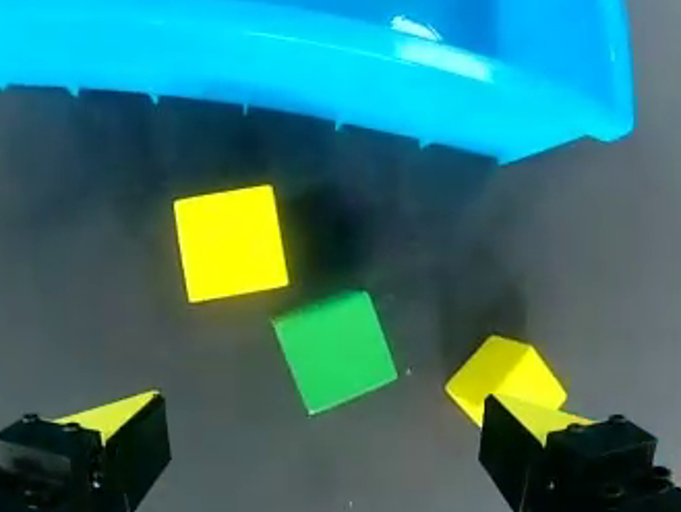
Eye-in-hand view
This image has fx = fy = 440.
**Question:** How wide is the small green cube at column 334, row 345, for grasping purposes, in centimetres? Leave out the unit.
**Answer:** 2.9

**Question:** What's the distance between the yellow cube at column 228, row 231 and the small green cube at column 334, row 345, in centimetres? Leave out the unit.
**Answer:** 4.5

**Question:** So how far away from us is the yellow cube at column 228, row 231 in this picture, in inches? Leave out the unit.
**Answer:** 4.8

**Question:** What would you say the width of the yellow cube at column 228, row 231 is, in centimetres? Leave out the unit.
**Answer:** 2.9

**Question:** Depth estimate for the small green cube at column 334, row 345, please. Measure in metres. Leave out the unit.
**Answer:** 0.126

